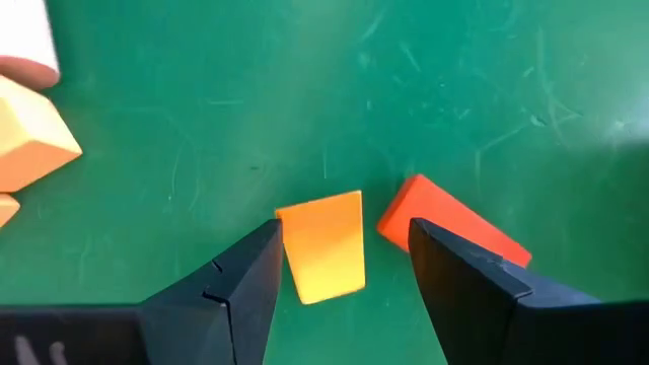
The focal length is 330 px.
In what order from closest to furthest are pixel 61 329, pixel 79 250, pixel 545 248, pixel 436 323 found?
pixel 61 329, pixel 436 323, pixel 79 250, pixel 545 248

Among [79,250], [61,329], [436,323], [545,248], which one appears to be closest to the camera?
[61,329]

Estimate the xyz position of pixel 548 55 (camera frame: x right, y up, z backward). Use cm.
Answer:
(11.5, 6.3, -16.5)

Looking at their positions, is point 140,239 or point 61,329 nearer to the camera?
point 61,329

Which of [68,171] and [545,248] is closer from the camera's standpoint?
[68,171]

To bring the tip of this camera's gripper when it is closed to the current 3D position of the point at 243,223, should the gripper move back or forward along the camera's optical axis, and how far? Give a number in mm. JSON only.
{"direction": "forward", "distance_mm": 31}

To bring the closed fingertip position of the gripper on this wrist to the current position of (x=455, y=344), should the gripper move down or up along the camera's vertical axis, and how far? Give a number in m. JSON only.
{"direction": "down", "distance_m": 0.024}

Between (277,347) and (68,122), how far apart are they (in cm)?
12.9

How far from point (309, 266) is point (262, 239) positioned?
40mm

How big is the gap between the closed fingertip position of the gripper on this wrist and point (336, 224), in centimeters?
1.4

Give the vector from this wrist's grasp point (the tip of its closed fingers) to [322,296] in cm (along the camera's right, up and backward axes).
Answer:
(-1.1, -2.7, -1.8)

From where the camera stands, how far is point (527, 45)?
6.48 inches

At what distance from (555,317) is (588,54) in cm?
17.6

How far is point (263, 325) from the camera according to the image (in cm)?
8.2

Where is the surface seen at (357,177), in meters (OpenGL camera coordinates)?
(0.015, 0.001, -0.148)

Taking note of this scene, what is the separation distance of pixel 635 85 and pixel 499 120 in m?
0.08

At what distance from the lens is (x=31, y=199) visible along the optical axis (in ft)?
0.43

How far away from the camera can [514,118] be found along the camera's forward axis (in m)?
0.16

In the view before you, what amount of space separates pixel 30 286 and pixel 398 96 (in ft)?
0.57

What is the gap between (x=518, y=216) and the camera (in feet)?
0.51

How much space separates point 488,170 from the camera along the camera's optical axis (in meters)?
0.15

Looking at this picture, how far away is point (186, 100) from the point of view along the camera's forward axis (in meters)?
0.14

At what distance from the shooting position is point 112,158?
13.7 centimetres

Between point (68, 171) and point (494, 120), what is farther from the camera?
point (494, 120)

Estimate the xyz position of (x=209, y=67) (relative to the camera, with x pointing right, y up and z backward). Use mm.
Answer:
(-50, 50, -145)

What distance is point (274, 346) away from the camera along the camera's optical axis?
137mm

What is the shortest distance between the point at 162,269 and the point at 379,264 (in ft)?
0.30
